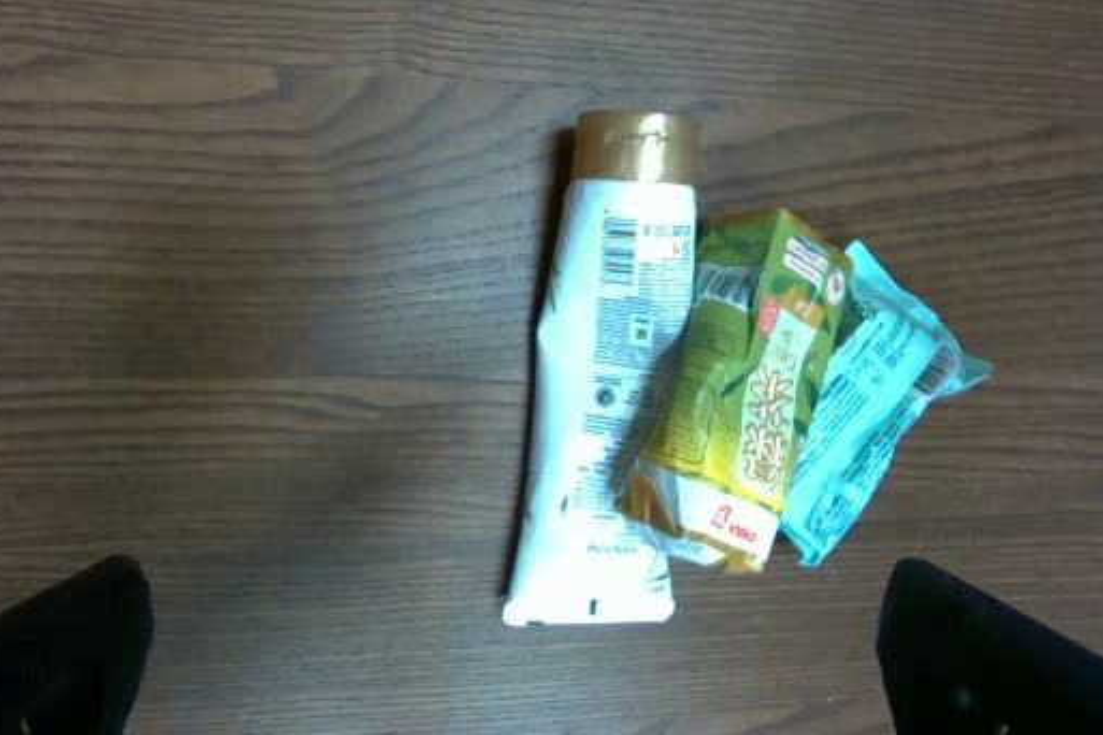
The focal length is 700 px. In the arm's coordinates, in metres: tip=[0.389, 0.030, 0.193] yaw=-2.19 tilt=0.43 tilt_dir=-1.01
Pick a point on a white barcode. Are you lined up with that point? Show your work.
White barcode: at (618, 231)
Going straight down, the gripper lands at: (418, 405)
Gap right in the image: about 0.070 m
Gap up in the image: about 0.069 m
Image right, in the arm's axes = (cos(yaw), sin(yaw)) = (cos(-2.19), sin(-2.19)) = (-0.580, -0.814)
Image up, in the arm's axes = (-sin(yaw), cos(yaw)) = (0.814, -0.580)
Move = gap right * image right + gap up * image up = 0.070 * (-0.580, -0.814) + 0.069 * (0.814, -0.580) = (0.016, -0.097) m
New position = tip + move = (0.389, 0.030) + (0.016, -0.097) = (0.405, -0.067) m
Distance to move = sqrt(0.016^2 + (-0.097)^2) = 0.098 m
Lined up (within 0.02 m)? 0.098 >= 0.02, so no
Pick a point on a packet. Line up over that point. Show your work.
Packet: at (712, 467)
Going straight down, the gripper lands at: (418, 405)
Gap right in the image: about 0.098 m
Gap up in the image: about -0.015 m
Image right, in the arm's axes = (cos(yaw), sin(yaw)) = (cos(-2.19), sin(-2.19)) = (-0.580, -0.814)
Image up, in the arm's axes = (-sin(yaw), cos(yaw)) = (0.814, -0.580)
Move = gap right * image right + gap up * image up = 0.098 * (-0.580, -0.814) + (-0.015) * (0.814, -0.580) = (-0.069, -0.071) m
New position = tip + move = (0.389, 0.030) + (-0.069, -0.071) = (0.320, -0.041) m
Distance to move = sqrt((-0.069)^2 + (-0.071)^2) = 0.099 m
Lined up before the move (within 0.02 m)? 0.099 >= 0.02, so no
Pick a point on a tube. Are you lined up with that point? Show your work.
Tube: at (590, 577)
Going straight down, the gripper lands at: (418, 405)
Gap right in the image: about 0.069 m
Gap up in the image: about -0.070 m
Image right, in the arm's axes = (cos(yaw), sin(yaw)) = (cos(-2.19), sin(-2.19)) = (-0.580, -0.814)
Image up, in the arm's axes = (-sin(yaw), cos(yaw)) = (0.814, -0.580)
Move = gap right * image right + gap up * image up = 0.069 * (-0.580, -0.814) + (-0.070) * (0.814, -0.580) = (-0.097, -0.016) m
New position = tip + move = (0.389, 0.030) + (-0.097, -0.016) = (0.292, 0.014) m
Distance to move = sqrt((-0.097)^2 + (-0.016)^2) = 0.098 m
Lined up (within 0.02 m)? 0.098 >= 0.02, so no
